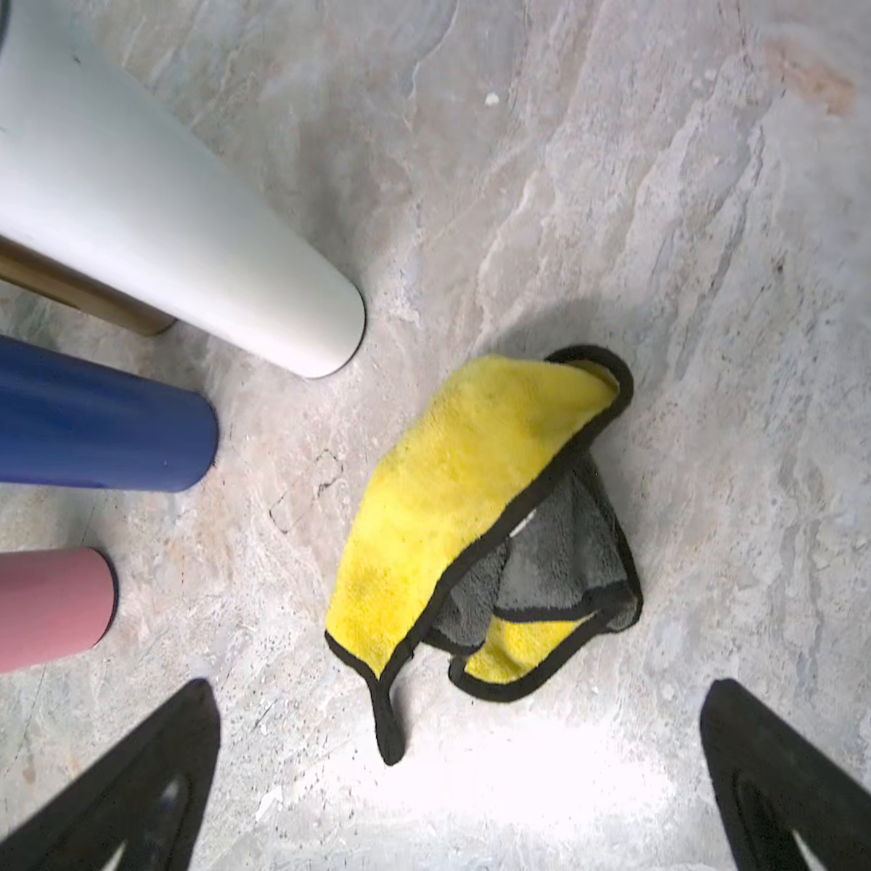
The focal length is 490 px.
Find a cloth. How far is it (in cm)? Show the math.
Position in the image: (446, 484)
Edge pixels: (426, 410), (560, 668)
Size in pixels = √((560 - 426)² + (668 - 410)²) = 291 px
True size ≈ 13.0 cm
Depth = focal length · true size / size in pixels = 490 · 13.0 / 291 = 21.9 cm
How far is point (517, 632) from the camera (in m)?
0.234
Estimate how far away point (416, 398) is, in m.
0.290
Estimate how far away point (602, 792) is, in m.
0.233
